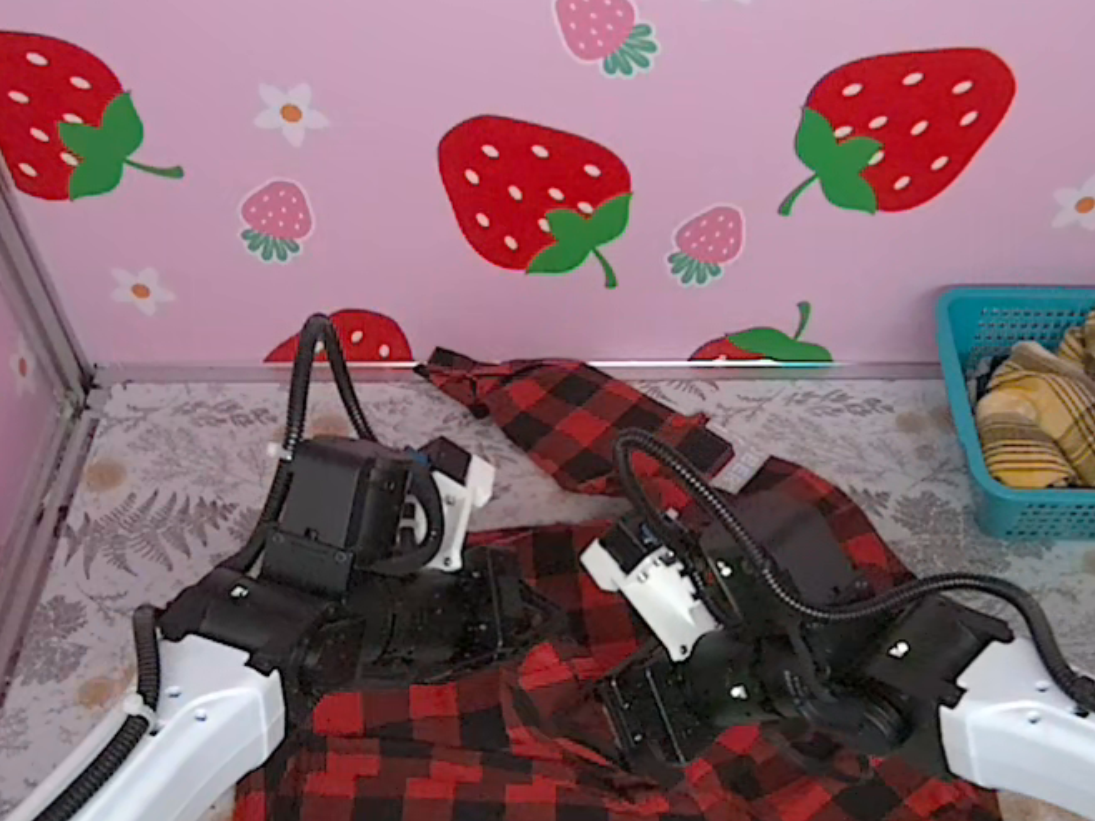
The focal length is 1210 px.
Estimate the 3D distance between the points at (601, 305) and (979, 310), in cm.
37.0
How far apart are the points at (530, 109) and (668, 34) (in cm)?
13.6
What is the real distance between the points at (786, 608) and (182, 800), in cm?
30.4
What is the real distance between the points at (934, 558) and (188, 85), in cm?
76.7
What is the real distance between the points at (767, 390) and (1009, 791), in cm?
69.6
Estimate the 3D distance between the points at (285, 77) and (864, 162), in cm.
51.2
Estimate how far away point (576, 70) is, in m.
1.02
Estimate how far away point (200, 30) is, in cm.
97.1
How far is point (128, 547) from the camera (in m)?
1.10
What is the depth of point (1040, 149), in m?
1.08
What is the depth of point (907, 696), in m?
0.59
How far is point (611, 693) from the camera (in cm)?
71.3
